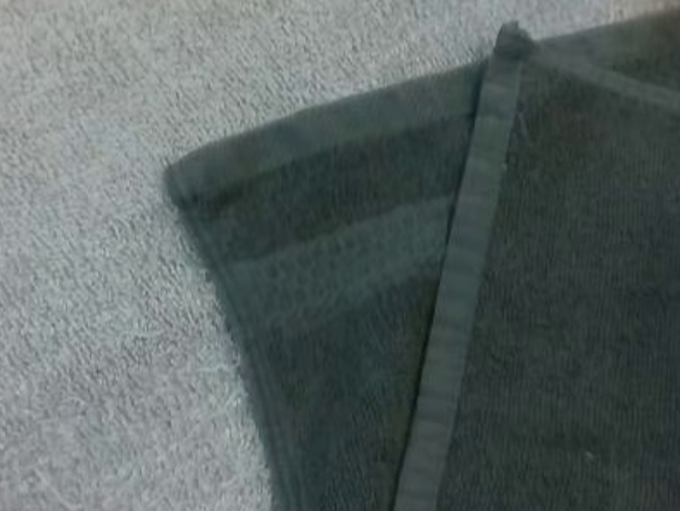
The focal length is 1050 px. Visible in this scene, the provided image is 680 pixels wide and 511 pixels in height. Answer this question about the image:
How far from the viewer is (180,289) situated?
1.049ft

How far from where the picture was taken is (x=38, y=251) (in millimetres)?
312

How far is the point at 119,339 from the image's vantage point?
30.9 cm

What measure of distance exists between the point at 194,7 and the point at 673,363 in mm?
200

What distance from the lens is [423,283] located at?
0.345 m

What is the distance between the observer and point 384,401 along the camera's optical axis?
32.9 centimetres

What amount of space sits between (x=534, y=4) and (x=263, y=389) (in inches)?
6.94

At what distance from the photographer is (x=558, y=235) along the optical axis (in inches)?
14.35

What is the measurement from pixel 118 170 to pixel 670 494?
8.19 inches

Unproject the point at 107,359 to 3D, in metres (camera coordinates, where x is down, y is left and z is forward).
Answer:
(0.030, 0.067, 0.306)

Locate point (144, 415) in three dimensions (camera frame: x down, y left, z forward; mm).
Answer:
(46, 56, 304)

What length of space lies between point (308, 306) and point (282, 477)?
0.179ft

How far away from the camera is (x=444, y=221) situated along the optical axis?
1.166 feet

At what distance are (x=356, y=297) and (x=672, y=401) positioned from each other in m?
0.116

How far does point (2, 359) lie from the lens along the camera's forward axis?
0.981 ft

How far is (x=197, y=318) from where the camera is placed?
0.319 metres

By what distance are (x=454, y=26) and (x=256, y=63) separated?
7.5 centimetres

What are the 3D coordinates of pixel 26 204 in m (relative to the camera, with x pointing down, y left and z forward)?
(-0.015, 0.092, 0.316)
